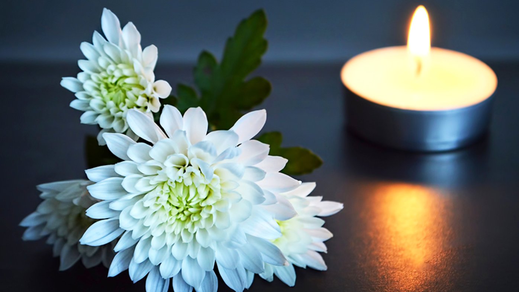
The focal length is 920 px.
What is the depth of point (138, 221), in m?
0.175
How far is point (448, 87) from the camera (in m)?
0.245
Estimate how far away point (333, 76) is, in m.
0.290
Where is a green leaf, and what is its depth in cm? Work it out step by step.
Position in the image: (230, 76)
Endpoints: (206, 113), (266, 17)
Apparent size = √((266 − 206)² + (113 − 17)²) = 113 px
Real size ≈ 2.7 cm
Depth = focal length × real size ÷ apparent size = 920 × 2.7 ÷ 113 = 22.0 cm
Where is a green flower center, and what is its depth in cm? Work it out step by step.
Position in the image: (183, 205)
Endpoints: (144, 206), (220, 198)
Apparent size = √((220 − 144)² + (206 − 198)²) = 76 px
Real size ≈ 1.4 cm
Depth = focal length × real size ÷ apparent size = 920 × 1.4 ÷ 76 = 16.9 cm
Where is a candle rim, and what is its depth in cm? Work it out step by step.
Position in the image: (410, 109)
Endpoints: (340, 73), (496, 84)
Apparent size = √((496 − 340)² + (84 − 73)²) = 156 px
Real size ≈ 4.1 cm
Depth = focal length × real size ÷ apparent size = 920 × 4.1 ÷ 156 = 24.2 cm
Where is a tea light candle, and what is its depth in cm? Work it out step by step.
Position in the image: (419, 94)
Endpoints: (345, 86), (490, 100)
Apparent size = √((490 − 345)² + (100 − 86)²) = 146 px
Real size ≈ 3.8 cm
Depth = focal length × real size ÷ apparent size = 920 × 3.8 ÷ 146 = 23.9 cm
